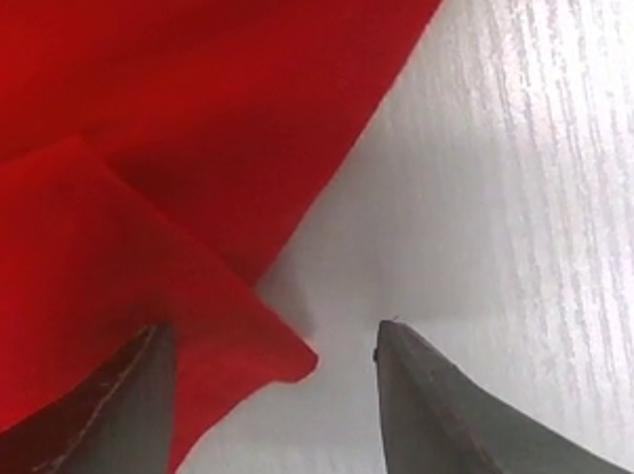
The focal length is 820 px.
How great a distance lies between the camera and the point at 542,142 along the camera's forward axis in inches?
5.80

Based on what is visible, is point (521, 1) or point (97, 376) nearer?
point (97, 376)

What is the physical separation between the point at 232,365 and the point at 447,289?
44mm

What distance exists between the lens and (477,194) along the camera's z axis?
0.150 metres

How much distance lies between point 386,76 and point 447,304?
0.044m

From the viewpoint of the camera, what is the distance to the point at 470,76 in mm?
146

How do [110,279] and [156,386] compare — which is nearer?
[156,386]

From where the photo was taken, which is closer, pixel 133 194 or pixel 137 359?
pixel 137 359

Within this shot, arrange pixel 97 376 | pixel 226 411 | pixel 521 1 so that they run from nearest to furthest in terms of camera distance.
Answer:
pixel 97 376 → pixel 521 1 → pixel 226 411

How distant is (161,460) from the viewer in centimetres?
13.0

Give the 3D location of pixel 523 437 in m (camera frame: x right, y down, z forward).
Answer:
(0.023, 0.022, 0.092)

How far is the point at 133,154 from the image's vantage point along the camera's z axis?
5.76 inches

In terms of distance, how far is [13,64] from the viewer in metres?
0.143

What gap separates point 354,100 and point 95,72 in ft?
0.151

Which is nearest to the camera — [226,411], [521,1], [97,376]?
[97,376]

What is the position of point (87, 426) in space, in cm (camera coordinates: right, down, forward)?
(-2.7, 2.2, 9.4)

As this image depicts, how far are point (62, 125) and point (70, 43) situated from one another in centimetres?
1.5

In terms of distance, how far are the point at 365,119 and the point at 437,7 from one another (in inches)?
0.88

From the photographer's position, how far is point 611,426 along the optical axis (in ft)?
0.518

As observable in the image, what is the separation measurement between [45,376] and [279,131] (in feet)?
0.219

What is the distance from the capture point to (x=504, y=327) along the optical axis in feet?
0.510

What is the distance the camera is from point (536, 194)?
5.89 inches

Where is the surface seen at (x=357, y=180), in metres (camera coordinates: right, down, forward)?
(0.007, -0.010, 0.152)
